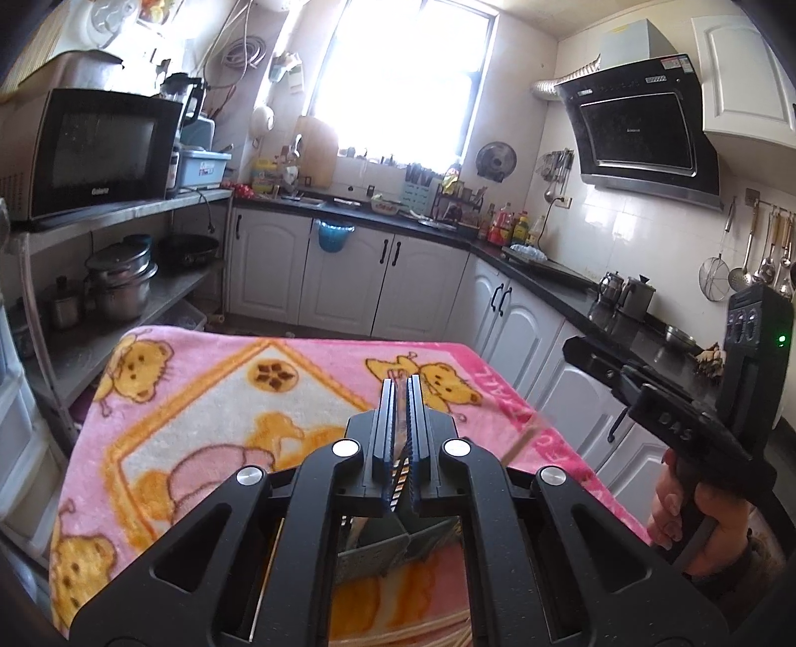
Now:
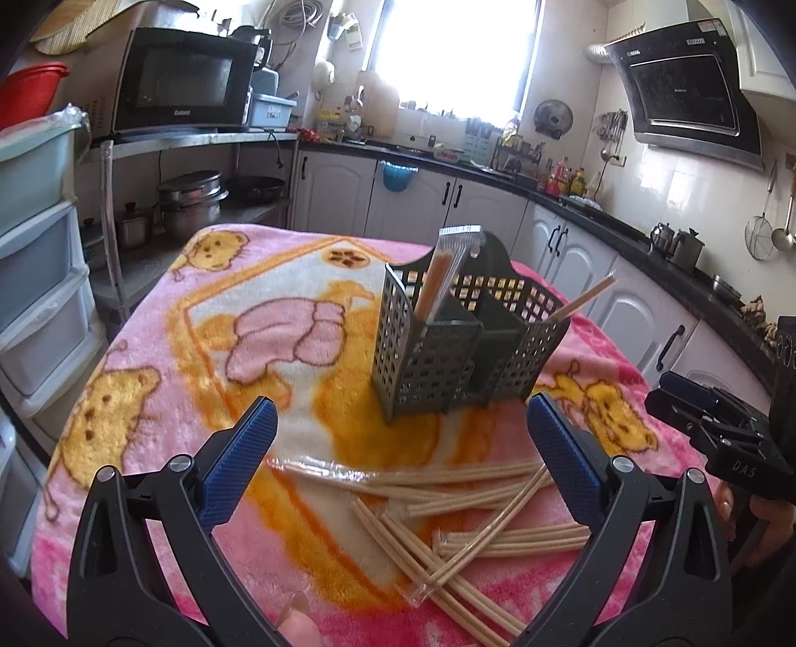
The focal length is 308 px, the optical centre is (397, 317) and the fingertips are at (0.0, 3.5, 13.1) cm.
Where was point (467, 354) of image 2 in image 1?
[402, 534]
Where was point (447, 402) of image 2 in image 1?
[385, 568]
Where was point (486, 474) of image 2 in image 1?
[426, 628]
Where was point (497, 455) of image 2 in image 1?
[436, 608]
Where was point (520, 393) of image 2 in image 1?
[459, 537]
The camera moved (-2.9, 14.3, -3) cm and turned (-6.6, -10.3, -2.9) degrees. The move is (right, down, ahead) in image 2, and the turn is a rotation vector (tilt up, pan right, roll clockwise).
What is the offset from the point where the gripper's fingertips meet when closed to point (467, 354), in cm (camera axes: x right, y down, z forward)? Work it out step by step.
In image 1: (402, 534)
Lens distortion: too large to triangulate
Estimated depth ~ 25.1 cm
Right of the camera ~ 5.9 cm
Down from the camera ~ 3.1 cm
From the fingertips = (right, down, depth) - fingertips = (5.9, 3.1, 25.1) - (0.0, 3.5, 13.1) = (5.9, -0.4, 12.0) cm
Would the fingertips close on that exact spot? no
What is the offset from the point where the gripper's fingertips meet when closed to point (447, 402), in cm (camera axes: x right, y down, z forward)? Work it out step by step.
In image 1: (385, 568)
Lens distortion: too large to triangulate
Estimated depth ~ 28.6 cm
Right of the camera ~ 4.8 cm
Down from the camera ~ 8.2 cm
From the fingertips = (right, down, depth) - fingertips = (4.8, 8.2, 28.6) - (0.0, 3.5, 13.1) = (4.8, 4.7, 15.5) cm
Would the fingertips close on that exact spot? no
